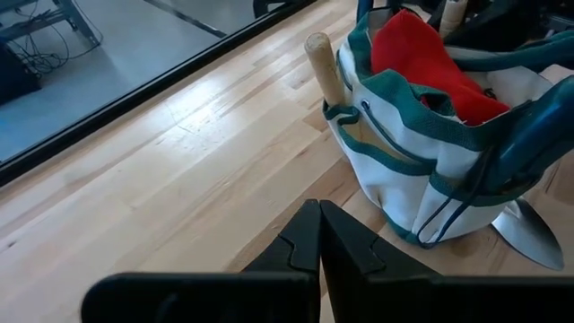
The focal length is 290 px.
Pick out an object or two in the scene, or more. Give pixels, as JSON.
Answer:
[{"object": "wooden handle", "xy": [320, 65]}]

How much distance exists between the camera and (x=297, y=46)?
527 mm

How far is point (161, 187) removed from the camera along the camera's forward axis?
14.00 inches

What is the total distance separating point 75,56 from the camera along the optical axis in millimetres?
2558

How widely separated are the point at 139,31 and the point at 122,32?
0.180 metres

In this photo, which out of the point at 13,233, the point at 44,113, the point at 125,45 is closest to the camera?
the point at 13,233

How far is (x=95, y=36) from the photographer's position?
2696 millimetres

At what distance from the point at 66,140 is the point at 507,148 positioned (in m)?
0.521

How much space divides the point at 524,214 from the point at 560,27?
0.553ft

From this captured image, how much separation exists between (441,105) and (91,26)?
3.611 metres

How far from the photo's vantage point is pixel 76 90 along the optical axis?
222.4 centimetres

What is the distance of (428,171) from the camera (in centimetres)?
19.9

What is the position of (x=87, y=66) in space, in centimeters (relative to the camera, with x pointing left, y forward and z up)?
(170.7, 243.4, 82.3)

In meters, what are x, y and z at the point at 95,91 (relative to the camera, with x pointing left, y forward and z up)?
(1.478, 2.198, 0.557)

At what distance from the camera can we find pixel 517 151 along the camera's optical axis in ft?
0.525

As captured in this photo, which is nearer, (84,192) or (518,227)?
(518,227)

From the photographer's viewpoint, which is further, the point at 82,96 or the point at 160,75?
the point at 82,96

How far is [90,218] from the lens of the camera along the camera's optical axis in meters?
0.339
